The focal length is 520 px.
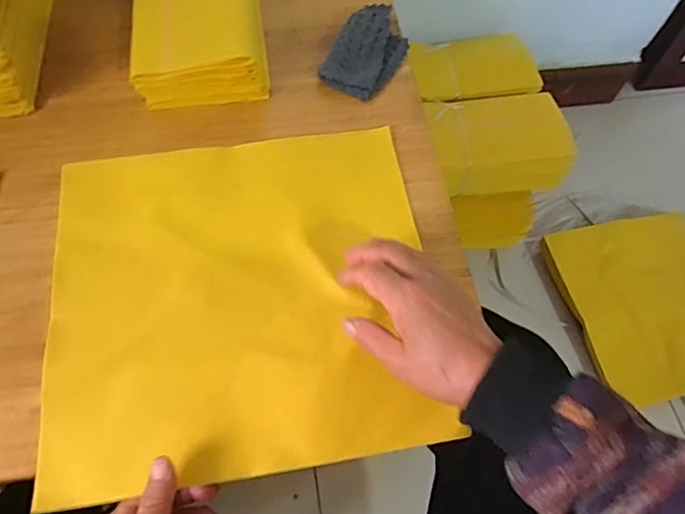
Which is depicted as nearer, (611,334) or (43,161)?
(43,161)

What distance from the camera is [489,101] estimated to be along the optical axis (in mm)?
781

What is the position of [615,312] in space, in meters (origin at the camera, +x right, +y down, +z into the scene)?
(0.462, 0.093, 0.909)

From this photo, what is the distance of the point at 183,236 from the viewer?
457 mm

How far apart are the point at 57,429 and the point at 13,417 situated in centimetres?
3.6

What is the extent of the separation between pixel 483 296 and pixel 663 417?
32.9 cm

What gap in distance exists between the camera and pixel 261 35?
0.558 metres

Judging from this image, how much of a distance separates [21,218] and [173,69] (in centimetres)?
19.5

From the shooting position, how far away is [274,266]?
0.446m

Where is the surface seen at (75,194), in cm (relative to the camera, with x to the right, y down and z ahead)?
(-24.8, -5.8, 47.3)

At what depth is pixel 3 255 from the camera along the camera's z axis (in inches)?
17.48

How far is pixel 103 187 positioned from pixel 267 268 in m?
0.179

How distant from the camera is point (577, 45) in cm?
114.7

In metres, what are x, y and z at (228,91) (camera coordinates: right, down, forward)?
(-0.115, -0.166, 0.513)

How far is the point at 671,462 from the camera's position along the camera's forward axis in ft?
0.966

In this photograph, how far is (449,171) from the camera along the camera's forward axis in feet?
2.555

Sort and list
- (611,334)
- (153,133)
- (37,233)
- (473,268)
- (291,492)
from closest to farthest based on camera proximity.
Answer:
(37,233) < (153,133) < (291,492) < (611,334) < (473,268)

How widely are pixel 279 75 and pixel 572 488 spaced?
1.497 ft

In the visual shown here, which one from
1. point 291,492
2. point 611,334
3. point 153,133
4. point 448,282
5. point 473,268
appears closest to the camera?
point 448,282

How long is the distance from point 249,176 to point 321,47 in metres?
0.194

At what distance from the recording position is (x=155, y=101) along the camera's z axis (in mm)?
517

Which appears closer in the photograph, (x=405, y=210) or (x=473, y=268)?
(x=405, y=210)
